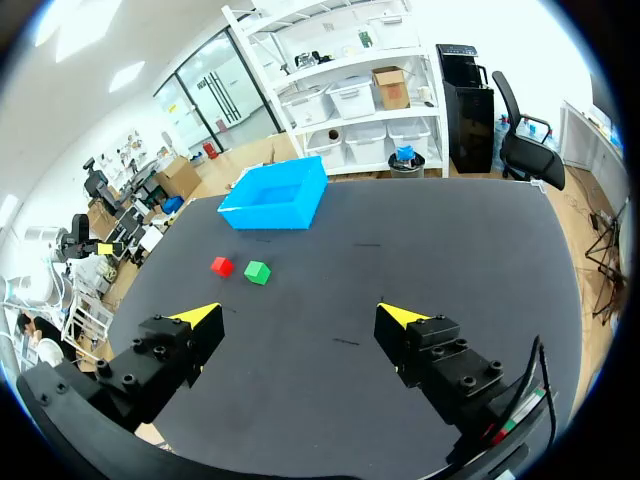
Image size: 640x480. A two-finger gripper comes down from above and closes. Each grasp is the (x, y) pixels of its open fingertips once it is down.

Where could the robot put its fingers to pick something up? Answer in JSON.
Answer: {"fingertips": [[216, 278], [233, 258]]}

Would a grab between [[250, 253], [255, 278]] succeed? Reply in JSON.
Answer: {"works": false, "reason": "finger_hits_object"}

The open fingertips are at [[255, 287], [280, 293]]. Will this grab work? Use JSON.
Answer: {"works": false, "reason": "finger_hits_object"}

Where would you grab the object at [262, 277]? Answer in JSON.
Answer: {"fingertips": [[251, 294], [273, 259]]}

